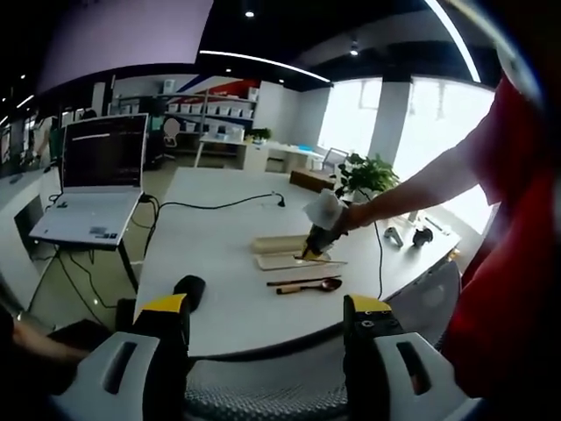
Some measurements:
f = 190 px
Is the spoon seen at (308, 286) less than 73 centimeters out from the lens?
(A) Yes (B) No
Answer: (A)
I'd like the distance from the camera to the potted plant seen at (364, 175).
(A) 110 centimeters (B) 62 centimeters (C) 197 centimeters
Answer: (A)
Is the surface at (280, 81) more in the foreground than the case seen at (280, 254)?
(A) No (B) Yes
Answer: (A)
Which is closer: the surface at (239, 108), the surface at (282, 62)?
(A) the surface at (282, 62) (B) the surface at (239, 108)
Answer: (A)
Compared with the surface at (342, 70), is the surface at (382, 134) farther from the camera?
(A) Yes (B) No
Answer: (B)
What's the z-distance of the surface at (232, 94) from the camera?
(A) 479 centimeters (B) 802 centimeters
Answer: (A)
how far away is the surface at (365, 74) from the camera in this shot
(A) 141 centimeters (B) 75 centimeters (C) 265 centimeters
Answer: (C)
